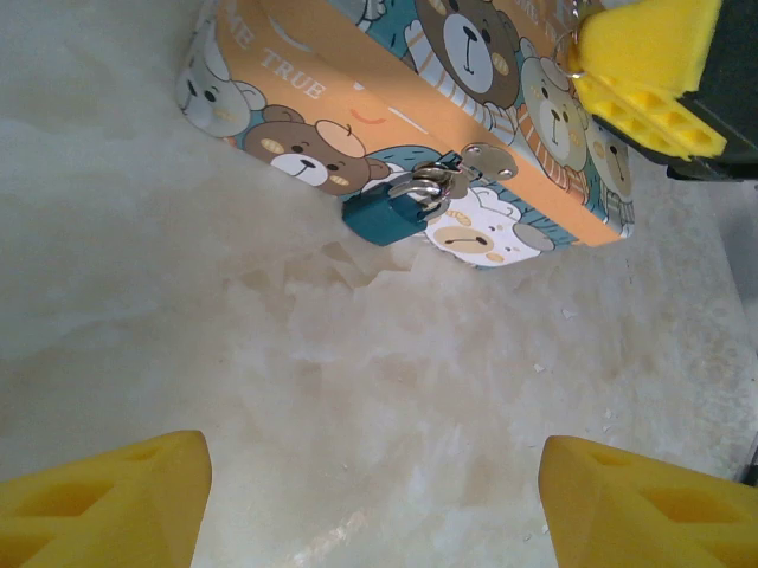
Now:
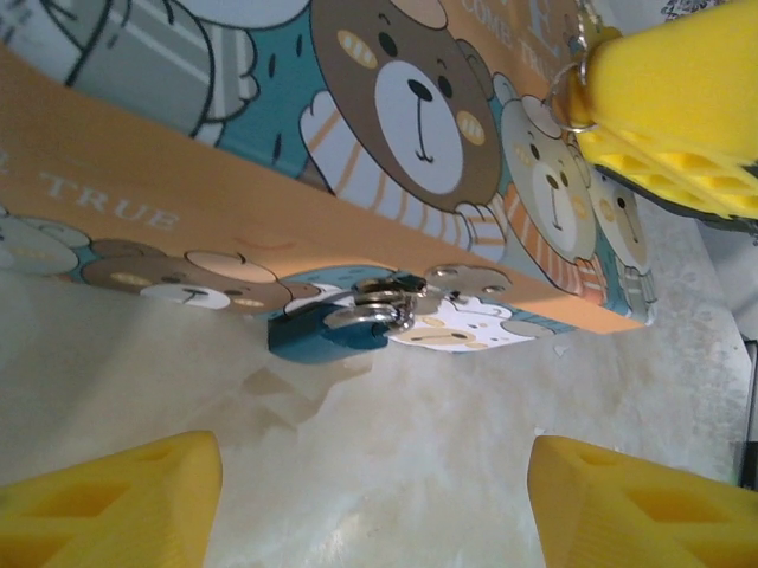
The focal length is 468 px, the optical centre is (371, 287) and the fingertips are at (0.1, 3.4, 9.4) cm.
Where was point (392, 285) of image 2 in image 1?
[439, 166]
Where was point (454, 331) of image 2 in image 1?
[478, 234]
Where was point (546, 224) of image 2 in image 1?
[546, 136]
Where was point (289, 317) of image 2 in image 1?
[363, 195]
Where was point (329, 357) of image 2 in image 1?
[384, 238]
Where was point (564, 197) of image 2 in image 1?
[563, 127]
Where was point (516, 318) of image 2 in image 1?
[524, 221]
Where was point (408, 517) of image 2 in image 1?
[422, 382]
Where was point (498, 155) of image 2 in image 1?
[516, 85]
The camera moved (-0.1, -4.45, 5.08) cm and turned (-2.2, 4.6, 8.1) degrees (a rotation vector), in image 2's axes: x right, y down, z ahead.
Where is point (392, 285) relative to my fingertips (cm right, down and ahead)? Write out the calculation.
Match in image 1: (439, 166)
Lens distortion: small
Without the rotation = (439, 166) rotated by (2.2, -4.6, -8.1) degrees = (383, 142)
Parallax in y = 142 - 285 = -143 px
Pixels from centre = 142 - 287 = -145 px
Depth = (focal length · move down - pixels from centre · move ahead) / parallax = (468 · (-4.45) - (-145) · 5.08) / (-143) = (-2082.6 - (-736.6)) / (-143) = -1346 / (-143) = 9.4 cm
Right of the camera = (x - centre x) · depth / focal length = (392 - 371) · 9.4 / 468 = 0.4 cm
Down from the camera = (y - centre y) · depth / focal length = (285 - 287) · 9.4 / 468 = 0.0 cm
Offset = (right, down, depth) - fingertips = (0.4, 0.0, 9.4) - (0.1, 3.4, 9.4) = (0.3, -3.4, 0.0) cm
Would the fingertips close on that exact spot? no
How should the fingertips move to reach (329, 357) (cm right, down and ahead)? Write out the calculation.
Match in image 1: (384, 238)
Lens distortion: small
Without the rotation = (384, 238) rotated by (2.2, -4.6, -8.1) degrees = (338, 221)
Parallax in y = 221 - 357 = -136 px
Pixels from centre = 221 - 287 = -66 px
Depth = (focal length · move down - pixels from centre · move ahead) / parallax = (468 · (-4.45) - (-66) · 5.08) / (-136) = (-2082.6 - (-335.28)) / (-136) = -1747.32 / (-136) = 12.8 cm
Right of the camera = (x - centre x) · depth / focal length = (329 - 371) · 12.8 / 468 = -1.1 cm
Down from the camera = (y - centre y) · depth / focal length = (357 - 287) · 12.8 / 468 = 1.9 cm
Offset = (right, down, depth) - fingertips = (-1.1, 1.9, 12.8) - (0.1, 3.4, 9.4) = (-1.2, -1.5, 3.4) cm
Would the fingertips close on that exact spot? no
